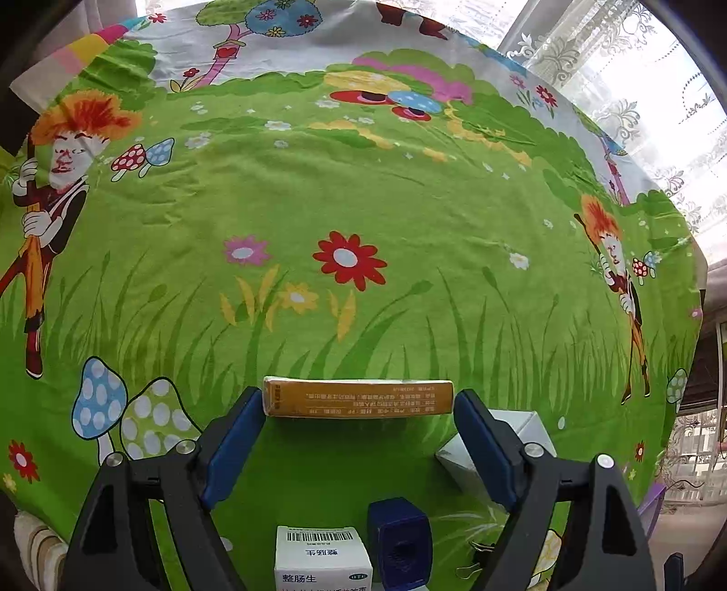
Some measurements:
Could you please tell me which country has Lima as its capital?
Peru
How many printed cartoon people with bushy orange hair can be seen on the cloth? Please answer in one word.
Two
Can you tell how far the surface at <454, 218> is from the camera (centimeters)? Answer in a sentence.
The surface at <454, 218> has a depth from the camera of 17.8 cm.
Depth reading at the tablecloth at <364, 191> (centimeters)? Answer in a sentence.
The z-distance from the camera to the tablecloth at <364, 191> is 16.9 cm.
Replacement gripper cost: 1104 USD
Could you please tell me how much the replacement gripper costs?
The replacement gripper costs 1104 USD.
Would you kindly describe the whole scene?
A black two-fingered gripper with blue pads holds a narrow orange box above a green cloth printed with flowers, mushrooms and cartoon figures. A white box with Chinese writing, a dark blue object and another pale box sit nearby. Patterned lace curtains hang in the background.
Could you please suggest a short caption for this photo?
Gripper holding a narrow orange box
For this photo, is the surface at <375, 512> or the surface at <206, 197> closer to the camera? Answer in a sentence.
Of the surface at <375, 512> and the surface at <206, 197>, the shallower in depth is the surface at <375, 512>.
Report the depth value at the surface at <194, 323>. Give it in centimeters. Answer in a sentence.
The camera is separated from the surface at <194, 323> by 12.7 cm.
